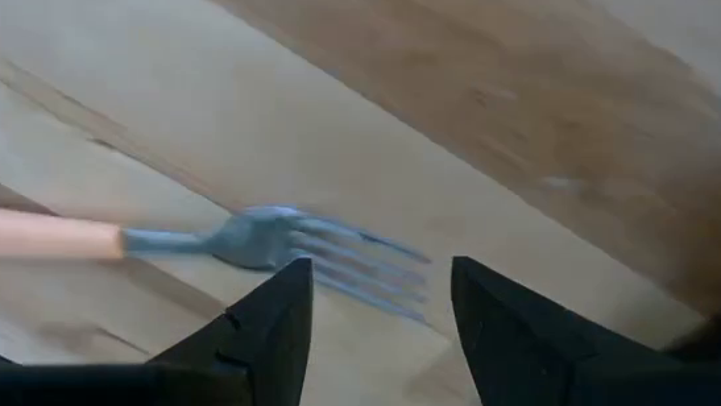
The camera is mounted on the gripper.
How far is point 405,199 to point 533,50? Report lengths in millimetres. Number only.
Answer: 50
Work out how far point 497,349 is from the camera's viewpoint. Report lengths in millimetres. Number only.
Answer: 81
Using depth, how far is point 497,349 from point 160,220? Report lengths in millimetres. Number only.
Answer: 113
Does point 160,220 fall at a range of less than 300 millimeters from the camera? Answer yes or no.
Answer: yes
In terms of distance from the camera, does point 123,323 exceed point 692,150? Answer yes or no.
Answer: yes
What distance is point 405,199 from the camera at? Report lengths in millimetres. Number only.
Answer: 124
